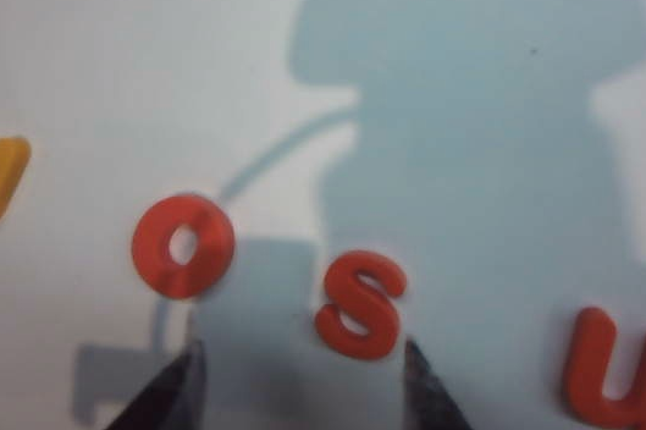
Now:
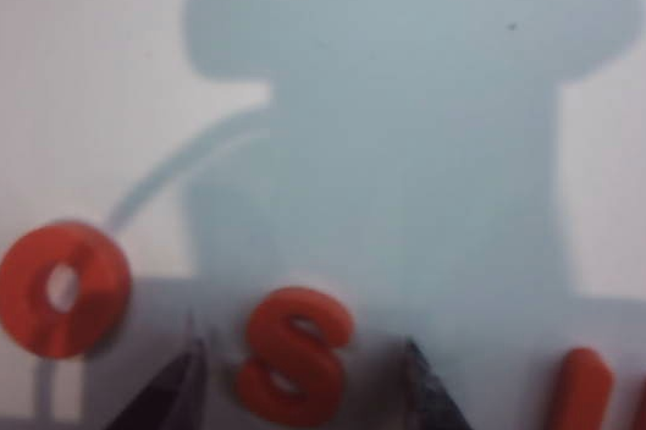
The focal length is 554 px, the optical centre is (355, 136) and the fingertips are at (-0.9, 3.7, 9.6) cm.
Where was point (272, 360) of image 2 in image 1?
[344, 306]
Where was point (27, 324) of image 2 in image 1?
[155, 270]
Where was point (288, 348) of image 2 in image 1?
[357, 296]
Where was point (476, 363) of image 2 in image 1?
[505, 316]
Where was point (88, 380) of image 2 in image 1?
[196, 318]
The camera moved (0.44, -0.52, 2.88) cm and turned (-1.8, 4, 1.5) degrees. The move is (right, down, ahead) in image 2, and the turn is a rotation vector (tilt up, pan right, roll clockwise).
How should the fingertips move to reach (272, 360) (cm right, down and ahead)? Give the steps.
Same point in image 1: (344, 306)
Lens distortion: small
With the camera's turn undone = (344, 306) rotated by (1.8, -4, -1.5) degrees = (310, 288)
Disparity in y = 288 - 360 = -72 px
Pixels from centre = 288 - 136 = 152 px
Depth = (focal length * move down - pixels from centre * move ahead) / disparity = (554 * (-0.52) - 152 * 2.88) / (-72) = (-288.08 - 437.76) / (-72) = -725.84 / (-72) = 10.1 cm
Right of the camera = (x - centre x) * depth / focal length = (272 - 355) * 10.1 / 554 = -1.5 cm
Down from the camera = (y - centre y) * depth / focal length = (360 - 136) * 10.1 / 554 = 4.1 cm
From the fingertips = (right, down, depth) - fingertips = (-1.5, 4.1, 10.1) - (-0.9, 3.7, 9.6) = (-0.6, 0.4, 0.5) cm
Would closing now pinch that exact spot? yes
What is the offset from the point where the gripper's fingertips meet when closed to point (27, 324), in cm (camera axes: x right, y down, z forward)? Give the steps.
Same point in image 1: (155, 270)
Lens distortion: small
With the camera's turn undone = (155, 270) rotated by (1.8, -4, -1.5) degrees = (115, 261)
Disparity in x = 115 - 27 = 88 px
Pixels from centre = 115 - 355 = -240 px
Depth = (focal length * move right - pixels from centre * move ahead) / disparity = (554 * 0.44 - (-240) * 2.88) / 88 = (243.76 - (-691.2)) / 88 = 934.96 / 88 = 10.6 cm
Right of the camera = (x - centre x) * depth / focal length = (27 - 355) * 10.6 / 554 = -6.3 cm
Down from the camera = (y - centre y) * depth / focal length = (324 - 136) * 10.6 / 554 = 3.6 cm
From the fingertips = (right, down, depth) - fingertips = (-6.3, 3.6, 10.6) - (-0.9, 3.7, 9.6) = (-5.4, -0.1, 1.0) cm
Would closing now pinch that exact spot? no
